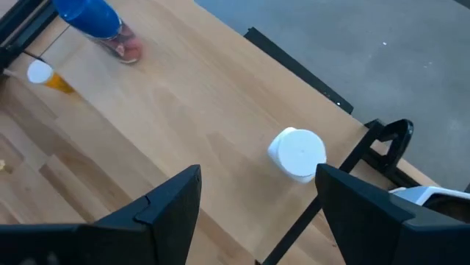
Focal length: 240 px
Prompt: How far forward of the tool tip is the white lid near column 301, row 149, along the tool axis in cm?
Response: 8.2 centimeters.

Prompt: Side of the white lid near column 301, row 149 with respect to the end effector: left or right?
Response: Right.

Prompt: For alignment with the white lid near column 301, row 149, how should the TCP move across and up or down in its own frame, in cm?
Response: 4.0 centimeters right and 2.6 centimeters down.

